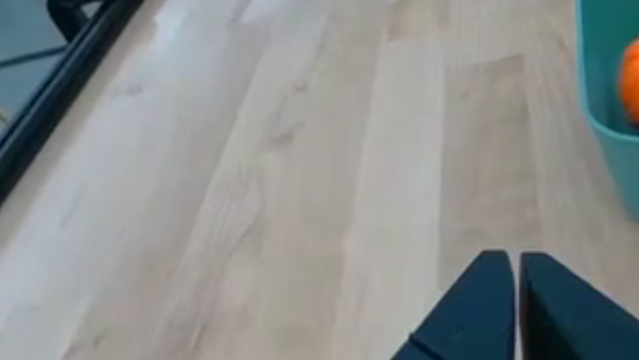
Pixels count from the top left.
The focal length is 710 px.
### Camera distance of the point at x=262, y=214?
Somewhere near 38.0 centimetres.

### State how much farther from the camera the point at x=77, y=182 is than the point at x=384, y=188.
It's 12.1 centimetres deeper.

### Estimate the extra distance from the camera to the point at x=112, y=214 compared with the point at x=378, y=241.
Around 10.4 centimetres deeper.

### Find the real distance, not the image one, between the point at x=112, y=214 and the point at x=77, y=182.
5.6 centimetres

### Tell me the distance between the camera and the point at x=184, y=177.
43.3 centimetres from the camera.

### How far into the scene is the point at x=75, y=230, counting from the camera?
43.8 centimetres.

